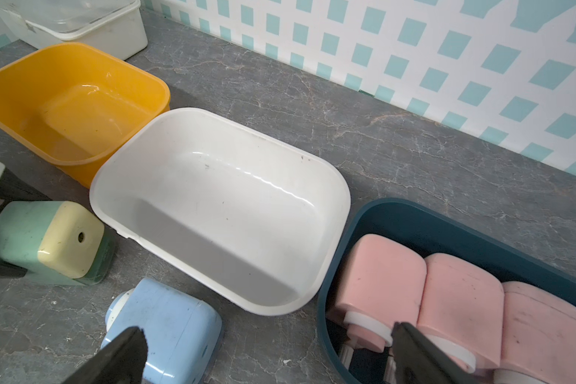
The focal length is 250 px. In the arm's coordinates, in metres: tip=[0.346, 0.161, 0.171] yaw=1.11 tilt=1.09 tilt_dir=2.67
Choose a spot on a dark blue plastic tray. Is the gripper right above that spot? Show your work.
Dark blue plastic tray: pixel (394, 218)
Going straight down, the gripper lands at: (261, 374)
Offset right in the picture ~ 0.135 m
Offset up in the picture ~ 0.126 m
Picture right, in the arm's axes = (cos(yaw), sin(yaw)) = (cos(1.11), sin(1.11)) = (0.445, 0.896)
Picture up, in the arm's axes = (-sin(yaw), cos(yaw)) = (-0.896, 0.445)
Move = offset right * picture right + offset up * picture up = 0.135 * (0.445, 0.896) + 0.126 * (-0.896, 0.445) = (-0.053, 0.177) m
Goal = tip + move = (0.346, 0.161) + (-0.053, 0.177) = (0.293, 0.338) m
Distance to move = sqrt((-0.053)**2 + 0.177**2) = 0.185 m
Lined up (within 0.02 m)? 0.185 >= 0.02, so no
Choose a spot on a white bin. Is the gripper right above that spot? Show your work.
White bin: pixel (227, 201)
Going straight down, the gripper lands at: (261, 374)
Offset right in the picture ~ -0.046 m
Offset up in the picture ~ 0.171 m
Picture right, in the arm's axes = (cos(yaw), sin(yaw)) = (cos(1.11), sin(1.11)) = (0.445, 0.896)
Picture up, in the arm's axes = (-sin(yaw), cos(yaw)) = (-0.896, 0.445)
Move = offset right * picture right + offset up * picture up = -0.046 * (0.445, 0.896) + 0.171 * (-0.896, 0.445) = (-0.174, 0.035) m
Goal = tip + move = (0.346, 0.161) + (-0.174, 0.035) = (0.172, 0.196) m
Distance to move = sqrt((-0.174)**2 + 0.035**2) = 0.177 m
Lined up (within 0.02 m)? 0.177 >= 0.02, so no
